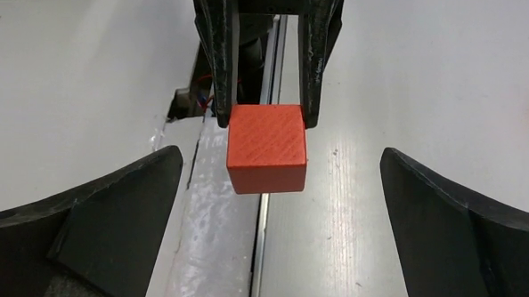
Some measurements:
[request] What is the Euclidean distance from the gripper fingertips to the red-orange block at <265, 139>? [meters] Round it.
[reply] 0.02 meters.
